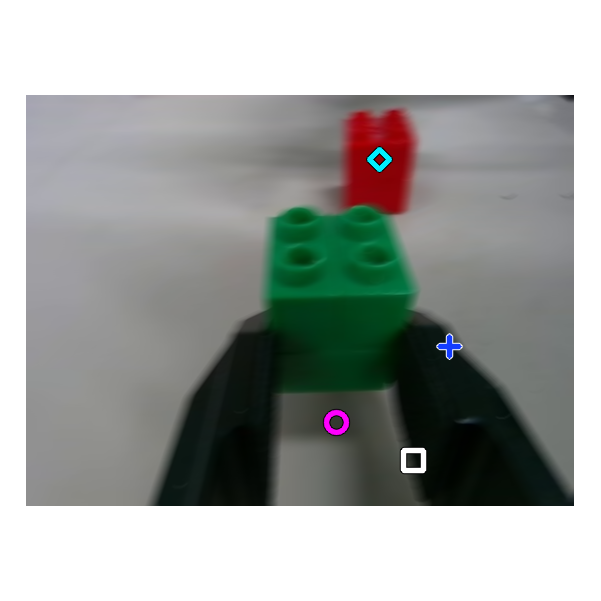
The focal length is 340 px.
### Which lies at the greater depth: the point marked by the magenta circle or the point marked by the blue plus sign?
The point marked by the magenta circle

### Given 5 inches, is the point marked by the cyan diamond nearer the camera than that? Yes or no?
No

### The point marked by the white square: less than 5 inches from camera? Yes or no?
Yes

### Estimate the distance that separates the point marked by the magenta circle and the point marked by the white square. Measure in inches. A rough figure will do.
1 inch

